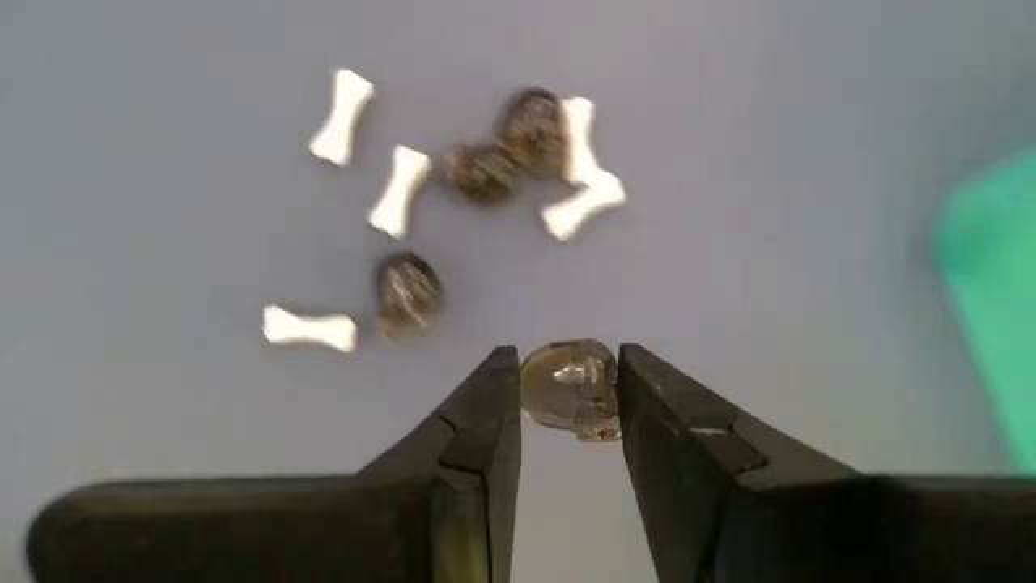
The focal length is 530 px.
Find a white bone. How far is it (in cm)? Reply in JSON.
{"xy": [353, 89], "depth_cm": 14.4}
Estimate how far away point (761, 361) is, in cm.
17.6
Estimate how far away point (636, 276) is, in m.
0.166
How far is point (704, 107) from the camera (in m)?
0.162
